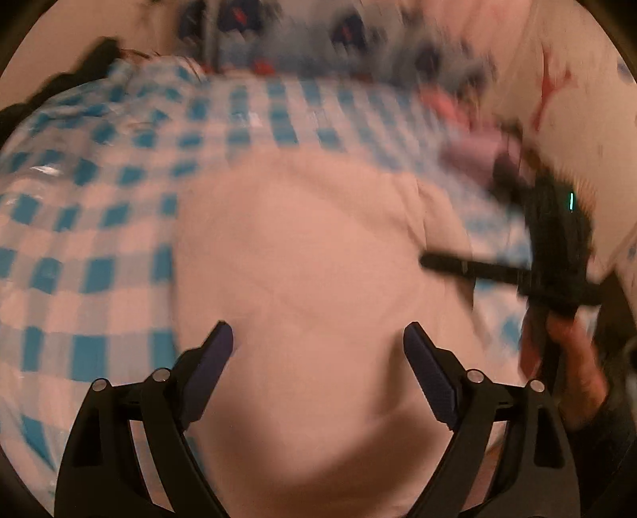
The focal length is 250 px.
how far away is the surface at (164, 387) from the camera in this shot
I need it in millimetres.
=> 61
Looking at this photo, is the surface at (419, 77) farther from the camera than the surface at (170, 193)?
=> yep
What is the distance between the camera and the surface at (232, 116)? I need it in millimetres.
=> 529
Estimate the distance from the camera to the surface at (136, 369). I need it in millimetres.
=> 178
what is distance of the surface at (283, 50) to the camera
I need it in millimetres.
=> 695
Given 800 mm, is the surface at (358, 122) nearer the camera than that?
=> yep
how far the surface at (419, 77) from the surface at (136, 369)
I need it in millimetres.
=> 1321
